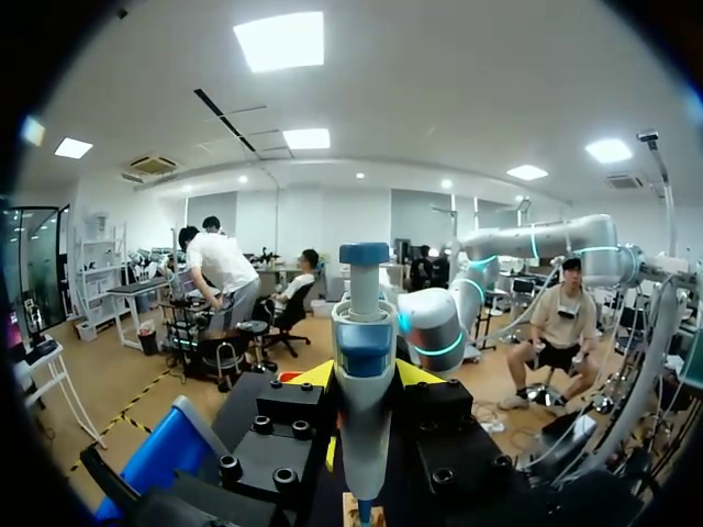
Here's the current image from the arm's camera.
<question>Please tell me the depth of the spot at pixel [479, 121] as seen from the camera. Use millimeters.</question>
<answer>1946 mm.</answer>
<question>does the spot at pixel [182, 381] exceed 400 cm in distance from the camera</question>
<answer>No.</answer>
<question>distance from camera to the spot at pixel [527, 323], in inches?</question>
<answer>123.2 in.</answer>
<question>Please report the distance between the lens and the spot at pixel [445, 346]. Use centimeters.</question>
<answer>40.5 cm.</answer>
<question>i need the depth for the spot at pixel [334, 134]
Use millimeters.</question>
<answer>2639 mm.</answer>
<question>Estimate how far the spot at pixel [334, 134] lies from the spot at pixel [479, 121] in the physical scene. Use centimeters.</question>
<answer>181.1 cm.</answer>
